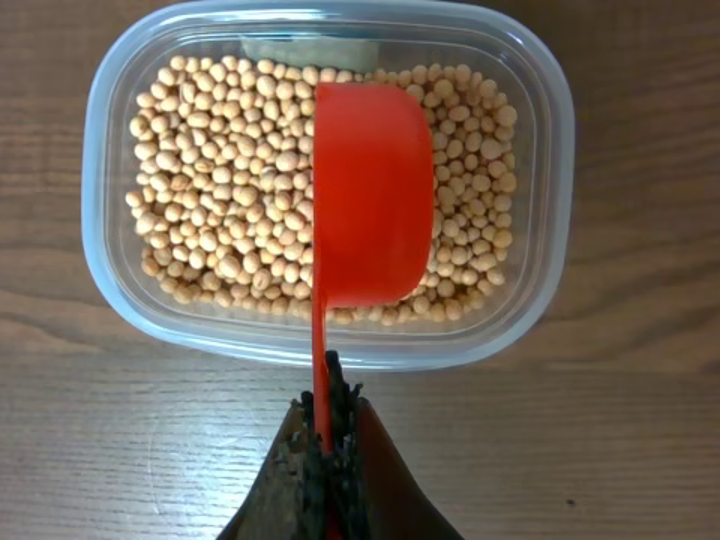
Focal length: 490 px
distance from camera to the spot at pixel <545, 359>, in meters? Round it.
Its depth is about 0.23 meters.
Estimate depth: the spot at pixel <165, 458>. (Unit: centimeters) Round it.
I'd say 24 centimeters.
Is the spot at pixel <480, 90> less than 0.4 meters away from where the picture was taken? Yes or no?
yes
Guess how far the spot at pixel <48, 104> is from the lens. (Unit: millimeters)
Close to 228 millimeters.
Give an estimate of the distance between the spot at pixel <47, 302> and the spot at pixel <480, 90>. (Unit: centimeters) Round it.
Straight line: 22 centimeters.
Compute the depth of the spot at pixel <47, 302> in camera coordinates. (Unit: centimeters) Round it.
Maybe 23 centimeters.
